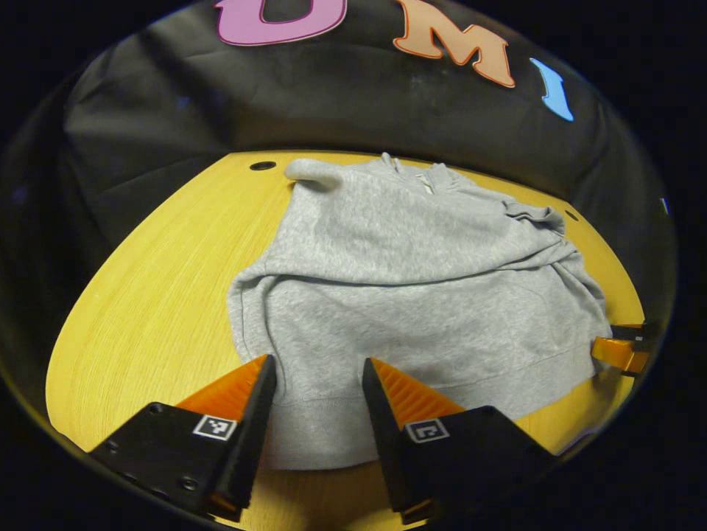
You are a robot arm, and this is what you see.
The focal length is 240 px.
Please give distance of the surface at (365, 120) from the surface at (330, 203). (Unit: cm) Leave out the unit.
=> 36.8
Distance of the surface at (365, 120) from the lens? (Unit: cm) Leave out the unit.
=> 43.4
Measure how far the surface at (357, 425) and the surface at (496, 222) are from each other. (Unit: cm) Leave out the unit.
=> 26.6
